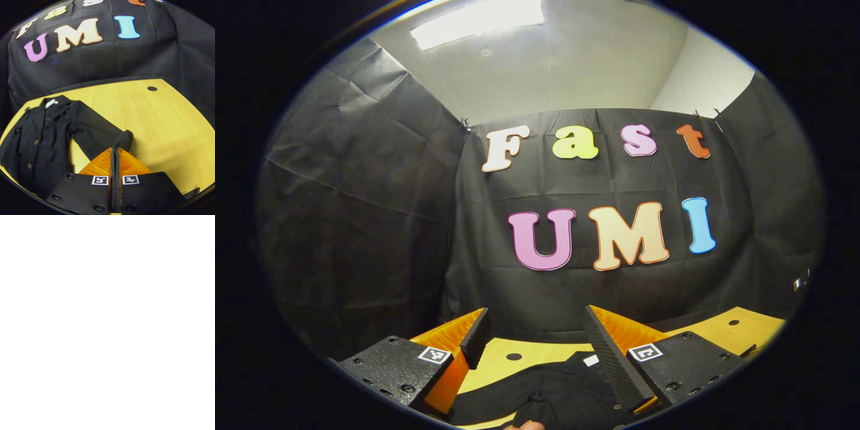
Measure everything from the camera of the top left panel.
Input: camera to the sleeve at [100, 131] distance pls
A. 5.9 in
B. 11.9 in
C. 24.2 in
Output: B. 11.9 in
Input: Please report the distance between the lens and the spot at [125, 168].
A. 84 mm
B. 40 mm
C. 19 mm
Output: A. 84 mm
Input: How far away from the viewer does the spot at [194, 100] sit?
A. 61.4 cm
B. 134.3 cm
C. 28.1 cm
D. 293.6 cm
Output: A. 61.4 cm
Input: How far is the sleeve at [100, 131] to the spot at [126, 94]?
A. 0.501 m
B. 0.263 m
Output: B. 0.263 m
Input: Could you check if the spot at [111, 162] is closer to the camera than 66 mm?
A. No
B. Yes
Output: A. No
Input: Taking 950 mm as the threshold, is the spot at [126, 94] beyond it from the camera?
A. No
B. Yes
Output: A. No
